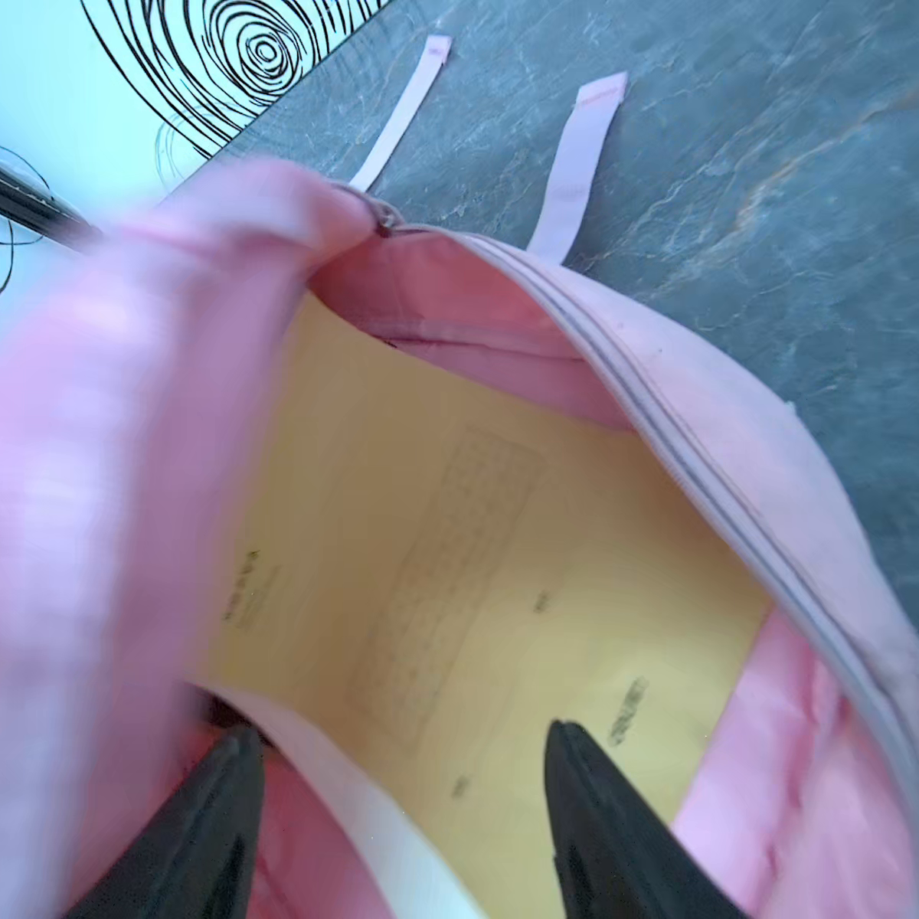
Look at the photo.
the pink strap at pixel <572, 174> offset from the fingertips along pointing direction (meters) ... 0.252
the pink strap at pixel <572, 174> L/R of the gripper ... right
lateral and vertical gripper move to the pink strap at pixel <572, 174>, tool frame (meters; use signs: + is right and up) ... [0.098, 0.090]
